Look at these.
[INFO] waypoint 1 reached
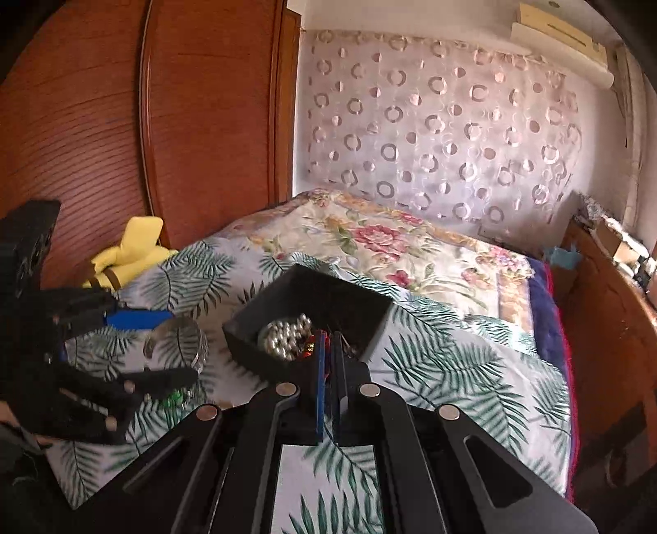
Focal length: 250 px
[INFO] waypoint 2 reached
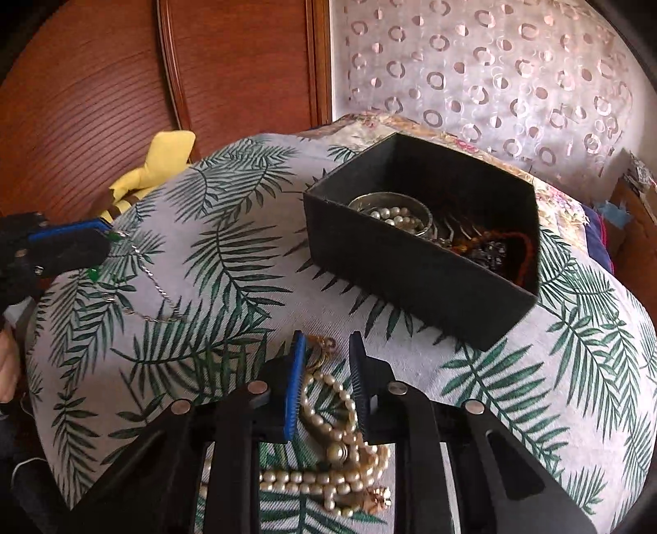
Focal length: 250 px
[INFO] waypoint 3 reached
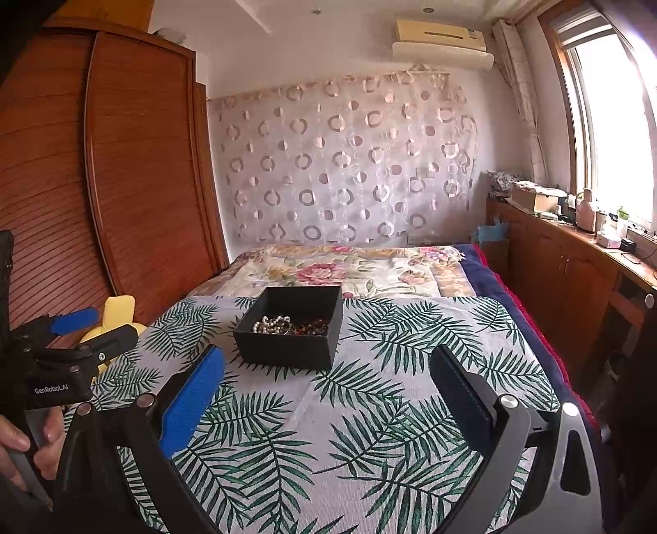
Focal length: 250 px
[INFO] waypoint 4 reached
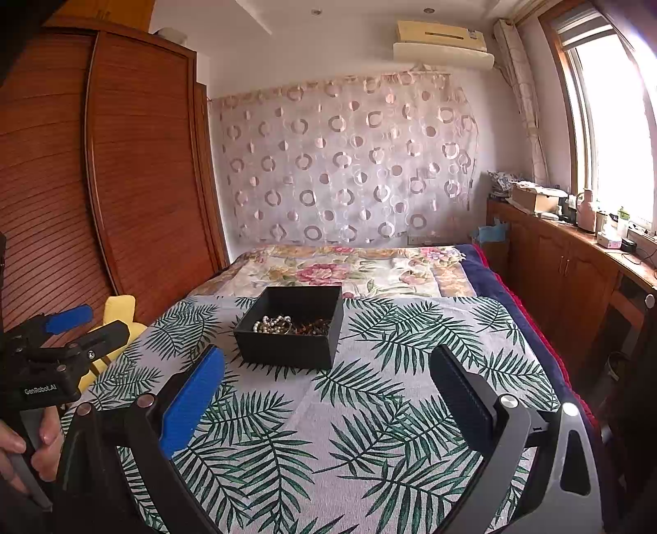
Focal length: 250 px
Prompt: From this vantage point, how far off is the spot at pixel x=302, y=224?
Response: 88.9 in.

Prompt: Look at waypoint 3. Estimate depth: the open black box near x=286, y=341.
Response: 11.7 in.

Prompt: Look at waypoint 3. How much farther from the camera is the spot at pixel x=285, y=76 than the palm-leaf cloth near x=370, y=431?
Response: 58.4 in.

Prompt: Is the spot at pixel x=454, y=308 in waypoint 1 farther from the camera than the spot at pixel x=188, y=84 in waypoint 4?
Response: No.

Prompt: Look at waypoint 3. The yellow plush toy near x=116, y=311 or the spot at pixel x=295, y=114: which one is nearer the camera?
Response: The yellow plush toy near x=116, y=311.

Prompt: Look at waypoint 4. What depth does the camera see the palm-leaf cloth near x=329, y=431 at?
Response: 8.9 in.

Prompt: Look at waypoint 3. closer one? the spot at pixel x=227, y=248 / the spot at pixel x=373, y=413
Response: The spot at pixel x=373, y=413.

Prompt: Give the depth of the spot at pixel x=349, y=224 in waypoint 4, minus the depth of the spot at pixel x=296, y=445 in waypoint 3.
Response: 78.0 in.

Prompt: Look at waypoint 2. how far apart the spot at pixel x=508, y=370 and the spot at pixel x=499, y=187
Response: 5.4 in.

